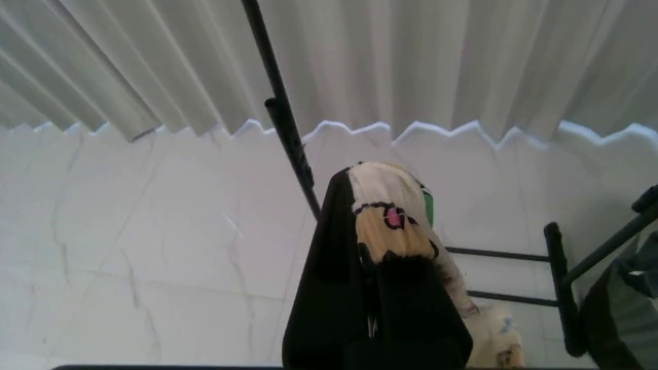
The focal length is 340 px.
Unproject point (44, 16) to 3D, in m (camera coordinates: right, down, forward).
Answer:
(-1.096, -0.666, 1.269)

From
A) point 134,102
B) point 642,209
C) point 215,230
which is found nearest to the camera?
point 642,209

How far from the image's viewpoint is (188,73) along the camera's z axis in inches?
55.17

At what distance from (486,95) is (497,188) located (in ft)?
1.174

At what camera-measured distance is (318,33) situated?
3.863 feet

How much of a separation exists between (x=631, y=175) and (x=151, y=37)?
1864mm

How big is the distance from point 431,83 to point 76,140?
6.032 feet

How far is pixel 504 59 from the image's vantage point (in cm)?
110.3

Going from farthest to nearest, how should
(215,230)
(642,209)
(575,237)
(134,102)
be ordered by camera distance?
(134,102) > (215,230) > (575,237) > (642,209)

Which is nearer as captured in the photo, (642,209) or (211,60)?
(642,209)

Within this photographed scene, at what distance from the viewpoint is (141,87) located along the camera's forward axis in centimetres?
148.9

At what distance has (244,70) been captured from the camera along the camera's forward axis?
135.9 centimetres

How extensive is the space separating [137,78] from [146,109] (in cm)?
20.4

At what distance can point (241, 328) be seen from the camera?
110.5 cm

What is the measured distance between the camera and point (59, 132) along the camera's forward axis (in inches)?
72.39

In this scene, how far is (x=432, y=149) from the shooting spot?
139.6 cm

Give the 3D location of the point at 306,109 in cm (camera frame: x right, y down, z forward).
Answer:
(-9.2, -34.9, 147.2)

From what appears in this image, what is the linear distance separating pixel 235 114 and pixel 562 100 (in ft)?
4.360

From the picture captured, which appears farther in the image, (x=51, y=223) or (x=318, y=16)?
(x=51, y=223)

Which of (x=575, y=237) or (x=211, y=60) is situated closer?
(x=575, y=237)

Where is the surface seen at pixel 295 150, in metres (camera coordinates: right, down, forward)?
(-0.068, -0.080, 0.706)

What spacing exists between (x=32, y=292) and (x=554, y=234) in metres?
1.943

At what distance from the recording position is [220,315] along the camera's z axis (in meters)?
1.143
